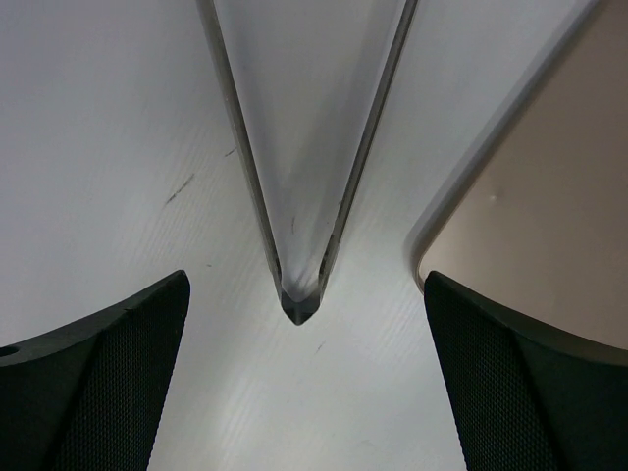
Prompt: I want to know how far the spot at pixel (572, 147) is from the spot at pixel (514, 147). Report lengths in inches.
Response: 1.2 inches.

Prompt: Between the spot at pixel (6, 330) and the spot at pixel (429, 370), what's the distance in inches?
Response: 10.6 inches.

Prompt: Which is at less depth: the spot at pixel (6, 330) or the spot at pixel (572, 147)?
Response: The spot at pixel (572, 147).

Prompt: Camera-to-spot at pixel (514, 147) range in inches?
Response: 8.0 inches.

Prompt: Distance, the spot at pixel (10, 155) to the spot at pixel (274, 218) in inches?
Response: 5.8 inches.

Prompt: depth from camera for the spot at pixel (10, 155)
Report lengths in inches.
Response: 8.2 inches.

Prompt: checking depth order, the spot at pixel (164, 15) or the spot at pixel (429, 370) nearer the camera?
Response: The spot at pixel (164, 15).

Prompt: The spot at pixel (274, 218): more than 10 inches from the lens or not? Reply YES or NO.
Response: NO.

